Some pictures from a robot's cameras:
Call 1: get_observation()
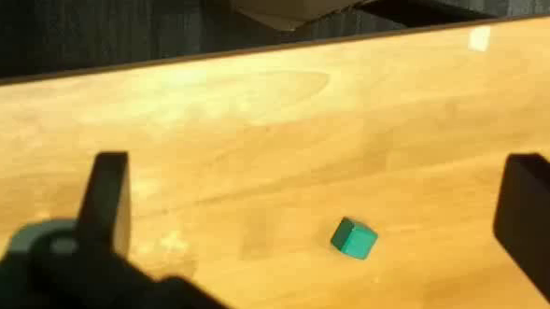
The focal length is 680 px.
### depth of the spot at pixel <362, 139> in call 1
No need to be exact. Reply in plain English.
The distance from the camera to the spot at pixel <362, 139> in call 1 is 70 cm.

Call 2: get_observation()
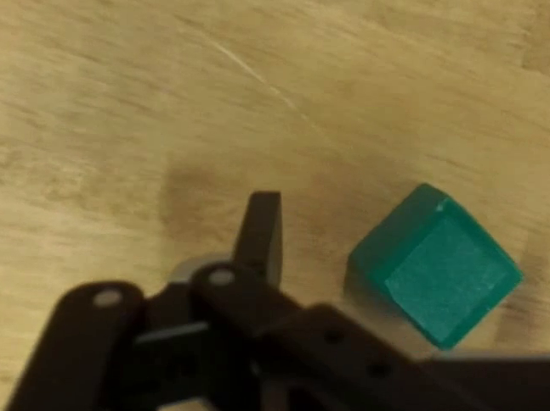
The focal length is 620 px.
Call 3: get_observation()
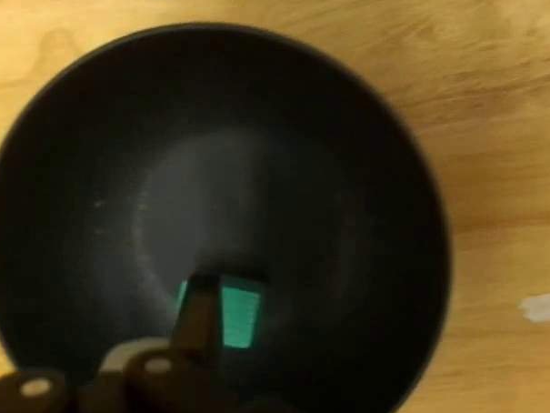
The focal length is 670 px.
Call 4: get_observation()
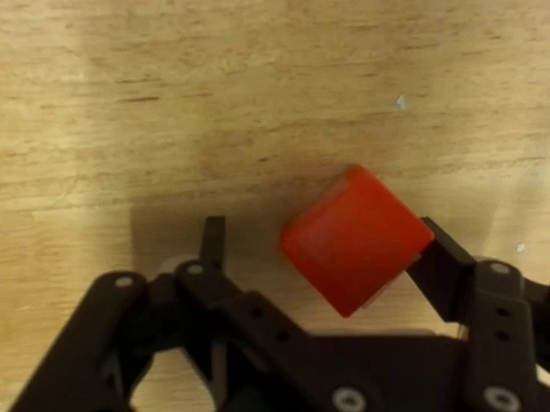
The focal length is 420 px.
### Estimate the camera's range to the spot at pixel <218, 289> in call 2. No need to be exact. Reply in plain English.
The spot at pixel <218, 289> in call 2 lies at roughly 11 cm from the camera.

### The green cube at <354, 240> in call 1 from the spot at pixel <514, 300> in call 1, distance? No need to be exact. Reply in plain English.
Taking depth into account, the green cube at <354, 240> in call 1 and the spot at pixel <514, 300> in call 1 are 25 cm apart.

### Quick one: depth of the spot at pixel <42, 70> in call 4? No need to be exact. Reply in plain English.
Measured from the camera, the spot at pixel <42, 70> in call 4 is 13 cm away.

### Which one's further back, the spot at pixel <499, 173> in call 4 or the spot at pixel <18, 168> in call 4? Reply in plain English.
Between the spot at pixel <499, 173> in call 4 and the spot at pixel <18, 168> in call 4, the object deeper in the scene is the spot at pixel <499, 173> in call 4.

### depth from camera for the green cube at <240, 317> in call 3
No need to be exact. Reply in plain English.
Looking through the camera, the green cube at <240, 317> in call 3 is about 28 cm away.

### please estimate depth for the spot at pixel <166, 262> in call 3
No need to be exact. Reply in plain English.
The camera is separated from the spot at pixel <166, 262> in call 3 by 30 cm.

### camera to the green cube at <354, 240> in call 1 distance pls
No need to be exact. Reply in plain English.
From the lens, the green cube at <354, 240> in call 1 is about 73 cm away.

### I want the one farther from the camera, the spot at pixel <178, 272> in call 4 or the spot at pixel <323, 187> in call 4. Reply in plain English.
Of the spot at pixel <178, 272> in call 4 and the spot at pixel <323, 187> in call 4, the one with the larger depth is the spot at pixel <323, 187> in call 4.

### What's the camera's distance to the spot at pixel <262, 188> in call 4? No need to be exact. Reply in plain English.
The spot at pixel <262, 188> in call 4 is at a depth of 16 cm.

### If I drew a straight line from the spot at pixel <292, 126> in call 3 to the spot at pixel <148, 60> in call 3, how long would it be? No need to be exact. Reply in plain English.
Measured point to point, the spot at pixel <292, 126> in call 3 and the spot at pixel <148, 60> in call 3 are 7 cm apart.

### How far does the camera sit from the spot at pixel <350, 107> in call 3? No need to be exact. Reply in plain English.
In camera coordinates, the spot at pixel <350, 107> in call 3 has a depth of 25 cm.

